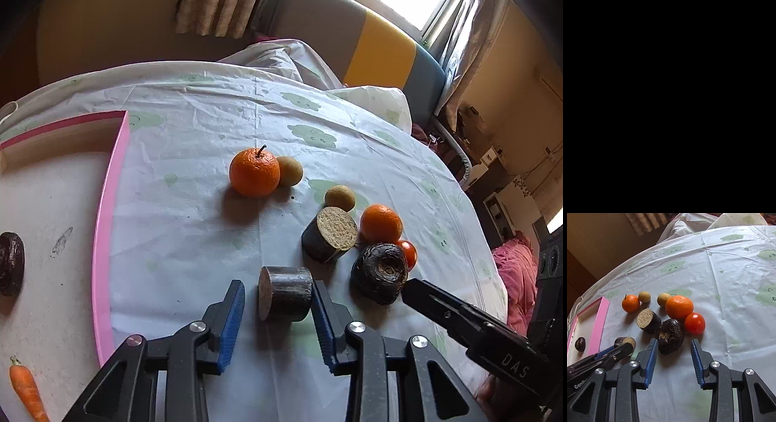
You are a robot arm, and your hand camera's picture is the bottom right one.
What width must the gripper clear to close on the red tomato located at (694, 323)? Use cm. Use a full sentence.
Edge to edge, the red tomato located at (694, 323) spans 2.8 centimetres.
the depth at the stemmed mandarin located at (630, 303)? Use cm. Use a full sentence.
The stemmed mandarin located at (630, 303) lies at roughly 22.0 centimetres from the camera.
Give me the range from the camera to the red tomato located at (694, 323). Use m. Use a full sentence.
Looking through the camera, the red tomato located at (694, 323) is about 0.142 metres away.
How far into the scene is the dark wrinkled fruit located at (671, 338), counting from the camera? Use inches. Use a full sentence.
The dark wrinkled fruit located at (671, 338) lies at roughly 5.5 inches from the camera.
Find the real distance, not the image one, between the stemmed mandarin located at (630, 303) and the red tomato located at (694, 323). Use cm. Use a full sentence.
The stemmed mandarin located at (630, 303) and the red tomato located at (694, 323) sit about 13.9 centimetres from each other.
